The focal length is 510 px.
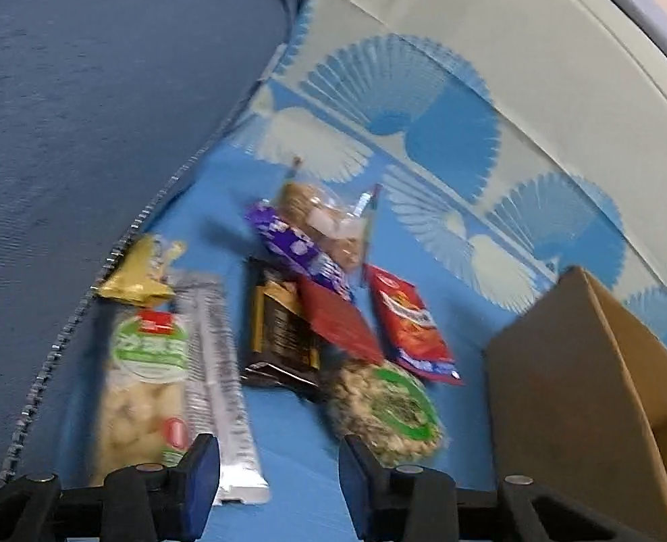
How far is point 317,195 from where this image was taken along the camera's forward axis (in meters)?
0.38

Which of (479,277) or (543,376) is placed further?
(479,277)

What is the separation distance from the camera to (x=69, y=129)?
0.447 feet

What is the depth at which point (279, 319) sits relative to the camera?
1.028 ft

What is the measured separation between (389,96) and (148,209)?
1.373 feet

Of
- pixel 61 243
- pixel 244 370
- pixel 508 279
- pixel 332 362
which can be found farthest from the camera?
pixel 508 279

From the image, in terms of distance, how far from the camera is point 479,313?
53.7cm

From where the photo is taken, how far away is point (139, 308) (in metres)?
0.24

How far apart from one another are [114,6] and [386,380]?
264 mm

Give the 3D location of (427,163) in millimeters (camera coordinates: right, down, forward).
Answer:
(124, -141, 643)

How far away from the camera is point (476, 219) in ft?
2.20

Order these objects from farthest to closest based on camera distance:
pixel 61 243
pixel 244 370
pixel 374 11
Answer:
pixel 374 11 → pixel 244 370 → pixel 61 243

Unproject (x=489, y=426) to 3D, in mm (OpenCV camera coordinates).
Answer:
(134, 128, 397)

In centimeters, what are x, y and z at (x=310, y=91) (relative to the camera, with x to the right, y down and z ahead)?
(-2.5, -22.3, 59.8)

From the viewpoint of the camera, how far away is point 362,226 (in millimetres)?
386

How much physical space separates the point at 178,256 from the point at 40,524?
0.898 feet

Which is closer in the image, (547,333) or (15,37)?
(15,37)

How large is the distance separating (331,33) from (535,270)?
0.43m

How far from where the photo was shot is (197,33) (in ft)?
0.84

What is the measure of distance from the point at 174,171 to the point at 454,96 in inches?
16.94

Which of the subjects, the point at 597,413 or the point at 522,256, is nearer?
the point at 597,413

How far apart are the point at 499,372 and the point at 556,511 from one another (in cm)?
37.2

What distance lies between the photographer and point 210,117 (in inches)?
13.06
